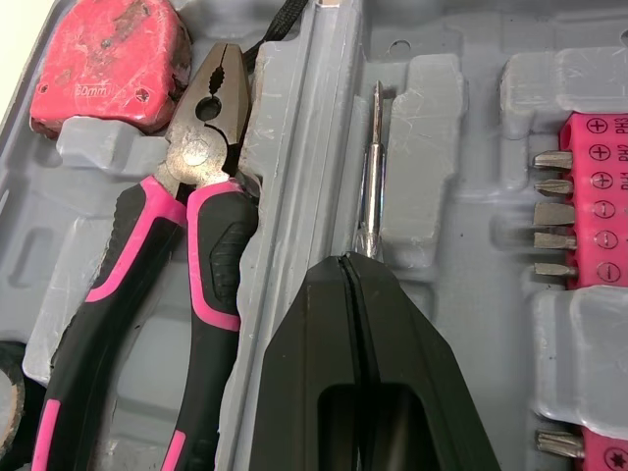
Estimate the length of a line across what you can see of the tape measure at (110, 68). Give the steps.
True span ≈ 6.0 cm
Endpoints: (42, 68), (189, 68)
Apparent span = 189 − 42 = 147 px
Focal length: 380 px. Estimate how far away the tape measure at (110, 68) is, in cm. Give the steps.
Depth = focal length × true span / apparent span = 380 × 6.0 / 147 = 15.5 cm
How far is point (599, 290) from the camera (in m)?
0.086
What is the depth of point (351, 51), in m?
0.122
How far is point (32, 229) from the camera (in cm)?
14.4
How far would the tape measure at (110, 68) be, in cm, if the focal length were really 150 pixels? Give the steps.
Depth = focal length × true span / apparent span = 150 × 6.0 / 147 = 6.1 cm
